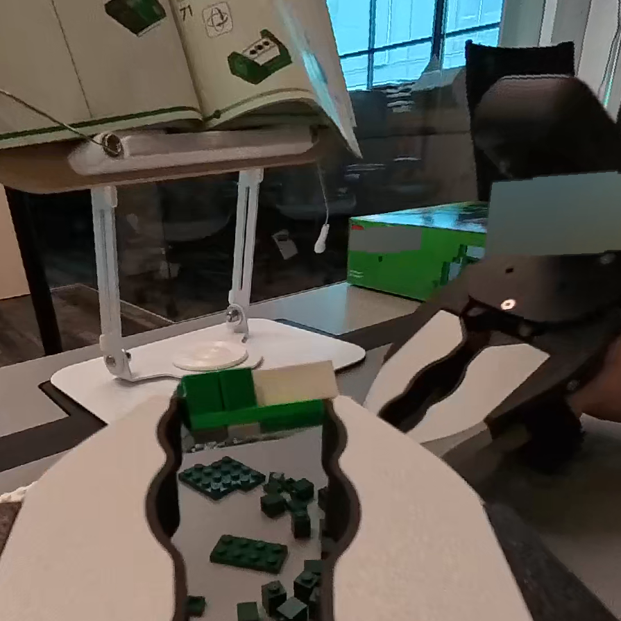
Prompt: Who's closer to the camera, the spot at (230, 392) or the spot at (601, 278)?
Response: The spot at (230, 392)

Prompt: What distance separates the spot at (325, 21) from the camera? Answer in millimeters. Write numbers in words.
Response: Five hundred twenty-six millimetres

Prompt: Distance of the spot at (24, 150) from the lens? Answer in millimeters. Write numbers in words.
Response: Three hundred five millimetres

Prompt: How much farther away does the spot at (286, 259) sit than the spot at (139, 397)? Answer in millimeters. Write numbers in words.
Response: Three thousand five hundred seventy-two millimetres

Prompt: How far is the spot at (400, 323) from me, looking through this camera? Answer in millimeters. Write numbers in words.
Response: Five hundred sixty-five millimetres

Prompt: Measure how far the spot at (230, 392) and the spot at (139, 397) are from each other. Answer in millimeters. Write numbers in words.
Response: Two hundred ninety millimetres

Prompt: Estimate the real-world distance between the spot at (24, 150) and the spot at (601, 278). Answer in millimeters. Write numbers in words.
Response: Two hundred eighty-six millimetres

